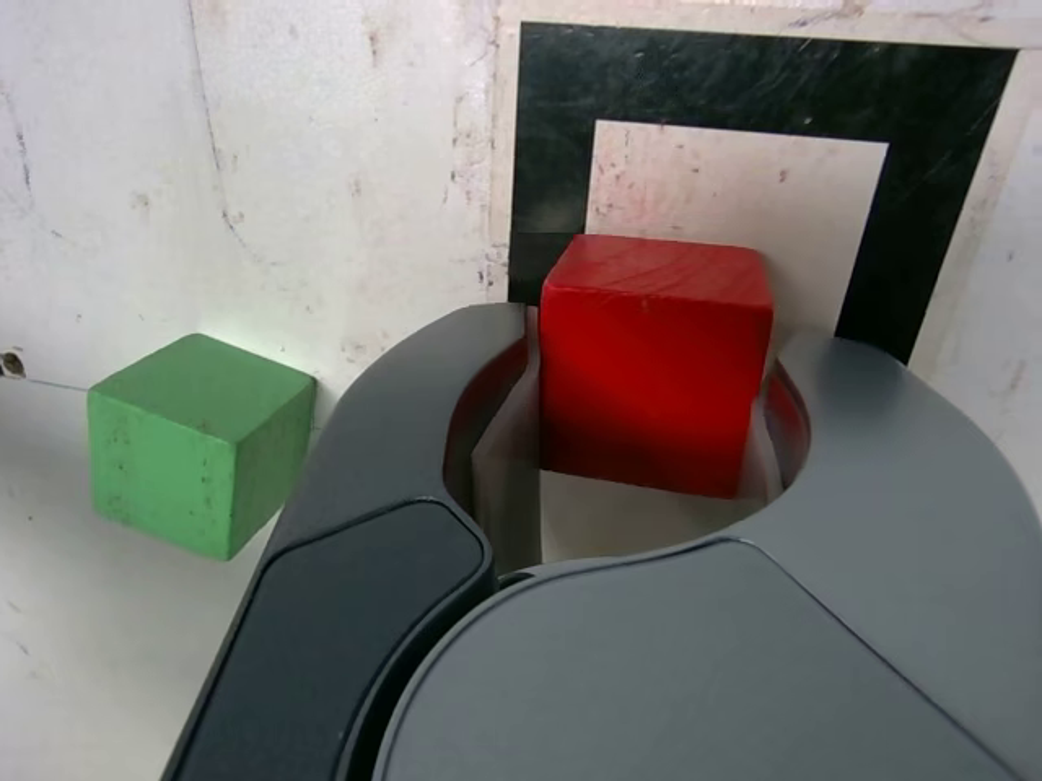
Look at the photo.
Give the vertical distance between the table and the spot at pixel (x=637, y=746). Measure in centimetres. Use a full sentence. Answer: Relative to the table, the height of the spot at pixel (x=637, y=746) is 11.8 cm.
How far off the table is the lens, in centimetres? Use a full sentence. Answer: The lens's height over the table is 15.2 cm.
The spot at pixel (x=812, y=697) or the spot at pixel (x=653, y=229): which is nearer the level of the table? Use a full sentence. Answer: Of the spot at pixel (x=812, y=697) and the spot at pixel (x=653, y=229), the spot at pixel (x=653, y=229) is lower.
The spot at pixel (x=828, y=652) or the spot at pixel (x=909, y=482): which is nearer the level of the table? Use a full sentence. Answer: The one that's lower is the spot at pixel (x=909, y=482).
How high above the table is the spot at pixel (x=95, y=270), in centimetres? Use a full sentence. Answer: The spot at pixel (x=95, y=270) is 0.0 cm above the table.
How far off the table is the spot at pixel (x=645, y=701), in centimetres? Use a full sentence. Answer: The spot at pixel (x=645, y=701) is 11.4 cm above the table.
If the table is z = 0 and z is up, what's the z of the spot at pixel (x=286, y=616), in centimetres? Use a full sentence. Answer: Measured up from the table, the spot at pixel (x=286, y=616) is at 10.9 cm.
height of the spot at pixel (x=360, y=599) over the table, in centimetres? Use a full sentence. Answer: Relative to the table, the height of the spot at pixel (x=360, y=599) is 10.7 cm.
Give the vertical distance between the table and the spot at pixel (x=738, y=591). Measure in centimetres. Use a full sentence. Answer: The spot at pixel (x=738, y=591) is 10.2 cm above the table.
